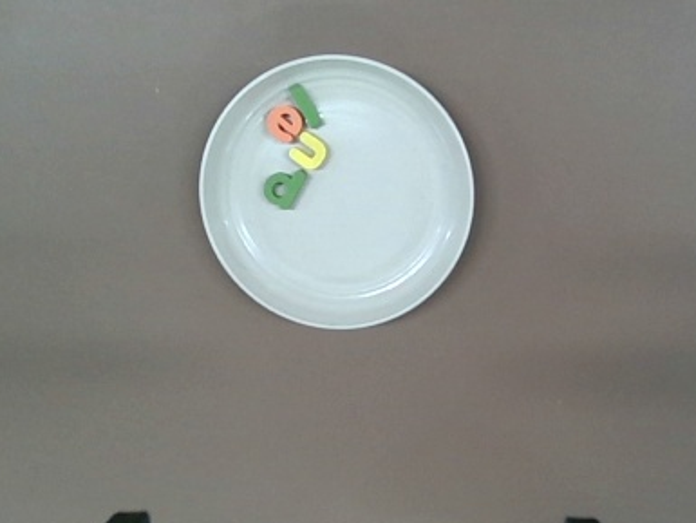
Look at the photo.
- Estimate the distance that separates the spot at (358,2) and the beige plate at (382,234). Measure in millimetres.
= 167
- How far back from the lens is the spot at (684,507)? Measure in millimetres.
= 555
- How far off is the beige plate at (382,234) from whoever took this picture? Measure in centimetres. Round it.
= 53
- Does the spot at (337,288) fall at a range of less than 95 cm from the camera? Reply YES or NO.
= YES
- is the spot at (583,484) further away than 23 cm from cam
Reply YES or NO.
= YES
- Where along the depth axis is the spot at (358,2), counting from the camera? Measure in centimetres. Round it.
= 50
